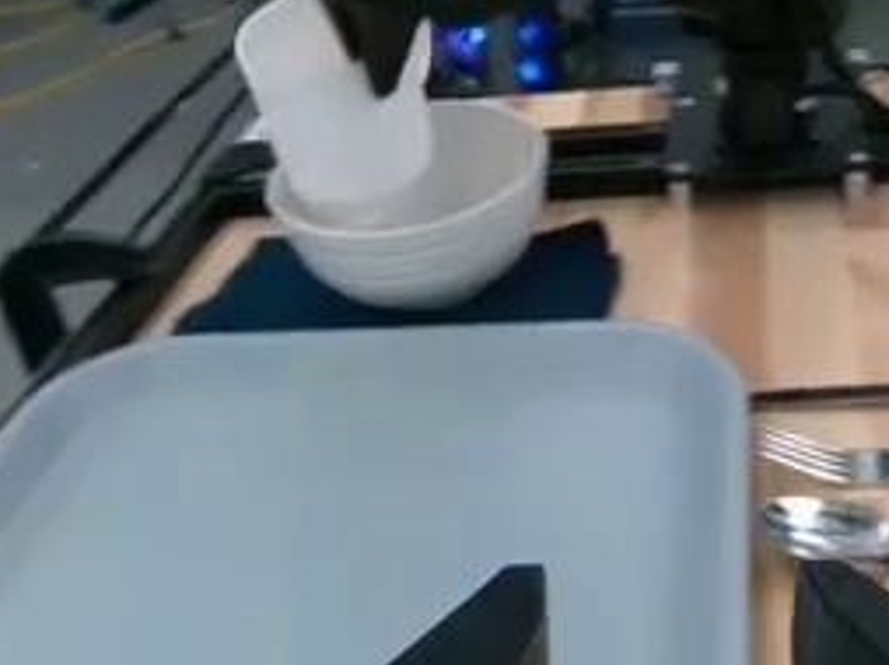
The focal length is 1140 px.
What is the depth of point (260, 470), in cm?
52.7
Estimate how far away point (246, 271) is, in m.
0.67
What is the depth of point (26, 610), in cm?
46.8
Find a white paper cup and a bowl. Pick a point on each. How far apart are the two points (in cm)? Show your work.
White paper cup: at (348, 138), depth ≈ 57.9 cm
Bowl: at (418, 264), depth ≈ 57.5 cm
Offset across the image ≈ 7.5 cm
Depth offset = 57.9 - 57.5 = 0.4 cm
Distance = √(offset across the image² + depth offset²) = √(7.5² + 0.4²) = 7.5 cm
